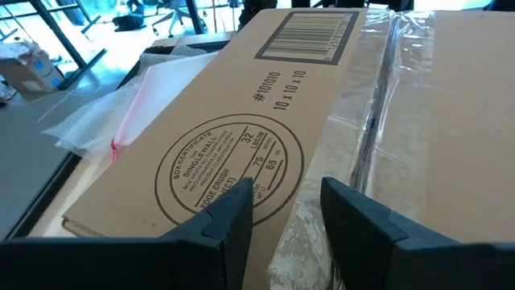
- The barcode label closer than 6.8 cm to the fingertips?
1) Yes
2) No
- 2)
